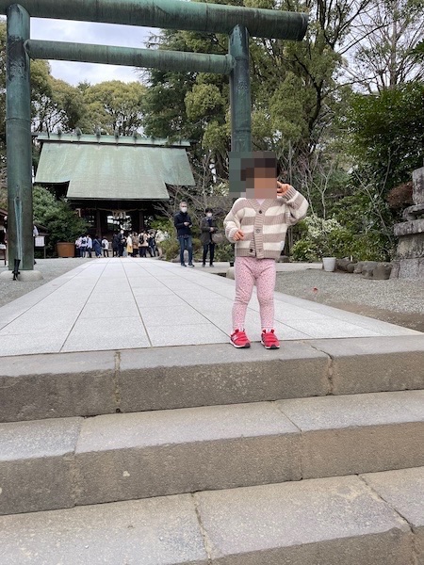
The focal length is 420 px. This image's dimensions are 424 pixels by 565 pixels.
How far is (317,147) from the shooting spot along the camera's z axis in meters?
18.3

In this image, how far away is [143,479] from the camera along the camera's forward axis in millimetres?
1771

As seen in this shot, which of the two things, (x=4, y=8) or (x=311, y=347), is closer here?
(x=311, y=347)

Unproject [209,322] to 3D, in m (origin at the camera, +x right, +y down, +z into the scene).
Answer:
(-0.02, 0.33, 3.47)

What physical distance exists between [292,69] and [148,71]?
437 inches

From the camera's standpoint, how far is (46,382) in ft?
6.66

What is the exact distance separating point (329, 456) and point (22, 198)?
732cm

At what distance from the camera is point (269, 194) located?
100 inches

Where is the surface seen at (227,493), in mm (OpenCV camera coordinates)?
(67, 911, 1790)

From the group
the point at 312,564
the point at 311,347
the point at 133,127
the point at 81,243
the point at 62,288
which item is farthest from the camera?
the point at 133,127

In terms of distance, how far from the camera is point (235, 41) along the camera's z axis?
726cm

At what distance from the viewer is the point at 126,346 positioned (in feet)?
8.70

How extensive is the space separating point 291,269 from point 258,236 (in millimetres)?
7704

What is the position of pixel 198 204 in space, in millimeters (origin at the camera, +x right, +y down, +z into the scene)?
(-603, -3432, 18344)

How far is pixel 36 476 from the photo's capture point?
1.69 meters

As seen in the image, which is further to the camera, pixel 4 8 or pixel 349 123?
pixel 349 123

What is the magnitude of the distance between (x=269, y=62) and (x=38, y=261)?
506 inches

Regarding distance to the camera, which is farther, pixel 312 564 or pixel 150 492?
pixel 150 492

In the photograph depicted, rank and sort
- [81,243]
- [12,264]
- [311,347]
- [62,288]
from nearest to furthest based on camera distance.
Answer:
[311,347] → [62,288] → [12,264] → [81,243]

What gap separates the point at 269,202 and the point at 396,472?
1635 mm

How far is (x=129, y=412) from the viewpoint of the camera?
6.82 feet

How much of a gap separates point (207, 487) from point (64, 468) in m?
0.61

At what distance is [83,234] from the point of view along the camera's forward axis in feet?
84.7
